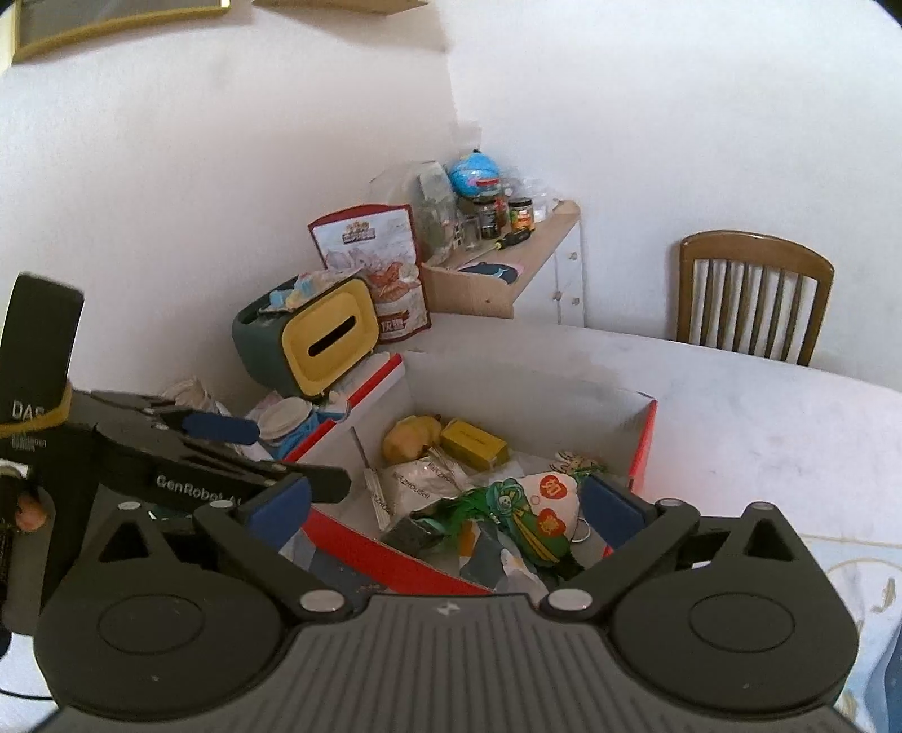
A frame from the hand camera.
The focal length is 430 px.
Looking at the gripper camera image, is the yellow tissue box at (468, 444) narrower than 6 centimetres?
A. Yes B. No
Answer: A. Yes
Suppose the fingers open to 3.2 centimetres. Is the yellow soft toy narrow enough to slip between them?
A. Yes B. No
Answer: B. No
